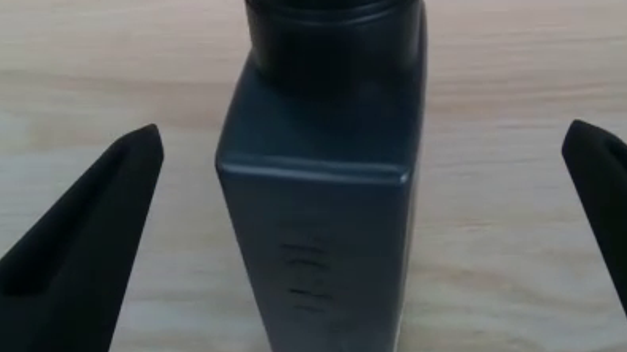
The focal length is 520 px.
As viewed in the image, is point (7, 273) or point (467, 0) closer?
point (7, 273)

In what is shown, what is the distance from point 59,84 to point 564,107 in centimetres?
23.2

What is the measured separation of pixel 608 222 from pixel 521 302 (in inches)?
2.63

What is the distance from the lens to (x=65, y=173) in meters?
0.21

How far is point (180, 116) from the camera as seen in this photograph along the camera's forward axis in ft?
0.75

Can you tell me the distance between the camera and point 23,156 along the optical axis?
22.1cm

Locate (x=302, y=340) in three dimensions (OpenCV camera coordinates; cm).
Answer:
(-0.3, 4.0, 12.7)

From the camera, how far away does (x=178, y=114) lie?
23.0 centimetres

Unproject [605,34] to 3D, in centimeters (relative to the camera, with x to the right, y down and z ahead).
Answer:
(14.3, -7.0, 24.8)

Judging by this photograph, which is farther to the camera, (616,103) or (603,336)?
(616,103)

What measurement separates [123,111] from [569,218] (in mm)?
188

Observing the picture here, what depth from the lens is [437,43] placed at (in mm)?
251

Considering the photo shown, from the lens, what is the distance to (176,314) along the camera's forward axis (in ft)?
0.55

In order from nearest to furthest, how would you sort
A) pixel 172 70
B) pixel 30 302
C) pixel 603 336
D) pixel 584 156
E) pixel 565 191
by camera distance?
pixel 30 302 < pixel 584 156 < pixel 603 336 < pixel 565 191 < pixel 172 70

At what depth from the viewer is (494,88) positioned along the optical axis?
227mm

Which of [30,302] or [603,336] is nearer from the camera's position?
[30,302]

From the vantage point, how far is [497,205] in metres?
0.18

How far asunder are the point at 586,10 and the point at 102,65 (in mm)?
248

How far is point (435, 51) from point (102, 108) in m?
0.16

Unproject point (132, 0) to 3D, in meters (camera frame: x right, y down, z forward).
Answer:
(-0.104, -0.101, 0.300)

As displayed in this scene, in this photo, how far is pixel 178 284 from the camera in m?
0.17

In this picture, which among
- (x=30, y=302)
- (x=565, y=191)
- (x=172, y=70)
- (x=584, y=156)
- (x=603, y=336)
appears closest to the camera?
(x=30, y=302)

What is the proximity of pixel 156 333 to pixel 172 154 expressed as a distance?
0.255 feet
